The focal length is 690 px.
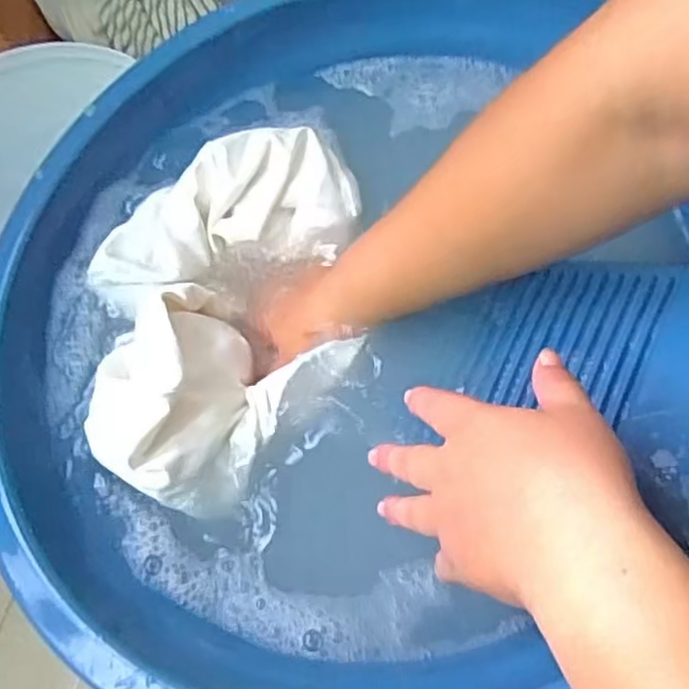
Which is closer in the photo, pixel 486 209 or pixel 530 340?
pixel 486 209

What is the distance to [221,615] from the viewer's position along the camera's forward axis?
0.39m

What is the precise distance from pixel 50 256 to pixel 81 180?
0.186 ft

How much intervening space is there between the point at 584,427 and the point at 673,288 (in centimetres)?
15.4

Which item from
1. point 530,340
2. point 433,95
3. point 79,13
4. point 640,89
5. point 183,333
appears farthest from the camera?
point 79,13

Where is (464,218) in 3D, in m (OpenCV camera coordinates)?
(0.062, -0.064, 0.357)

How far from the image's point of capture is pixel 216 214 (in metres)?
0.49

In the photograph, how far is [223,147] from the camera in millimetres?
488

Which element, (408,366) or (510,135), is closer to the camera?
(510,135)

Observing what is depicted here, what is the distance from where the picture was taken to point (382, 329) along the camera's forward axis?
438mm

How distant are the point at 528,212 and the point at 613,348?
0.10 metres

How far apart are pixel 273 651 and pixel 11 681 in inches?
18.68

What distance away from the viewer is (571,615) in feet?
0.69

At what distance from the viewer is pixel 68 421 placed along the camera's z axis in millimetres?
446

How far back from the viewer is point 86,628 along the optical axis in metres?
0.35

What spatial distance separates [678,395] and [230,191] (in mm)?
318

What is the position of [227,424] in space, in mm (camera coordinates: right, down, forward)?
(-72, 50, 437)

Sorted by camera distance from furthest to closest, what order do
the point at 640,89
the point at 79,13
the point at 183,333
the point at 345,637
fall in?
1. the point at 79,13
2. the point at 183,333
3. the point at 345,637
4. the point at 640,89

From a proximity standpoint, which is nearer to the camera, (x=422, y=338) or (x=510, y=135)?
(x=510, y=135)

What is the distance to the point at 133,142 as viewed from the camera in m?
0.51

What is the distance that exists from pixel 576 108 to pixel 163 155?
32.0cm

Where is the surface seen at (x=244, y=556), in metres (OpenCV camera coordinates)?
(-0.057, 0.124, 0.402)

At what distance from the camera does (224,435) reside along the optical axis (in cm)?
43.2
